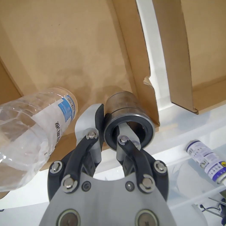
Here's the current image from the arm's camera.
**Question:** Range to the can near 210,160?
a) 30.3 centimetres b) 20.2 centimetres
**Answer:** b

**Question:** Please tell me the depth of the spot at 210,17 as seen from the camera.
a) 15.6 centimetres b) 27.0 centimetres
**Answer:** a

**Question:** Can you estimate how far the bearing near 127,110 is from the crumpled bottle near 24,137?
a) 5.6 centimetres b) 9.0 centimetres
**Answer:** b

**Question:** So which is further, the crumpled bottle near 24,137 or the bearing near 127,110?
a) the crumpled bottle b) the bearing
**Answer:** b

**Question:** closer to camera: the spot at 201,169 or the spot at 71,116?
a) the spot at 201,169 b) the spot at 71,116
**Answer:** b

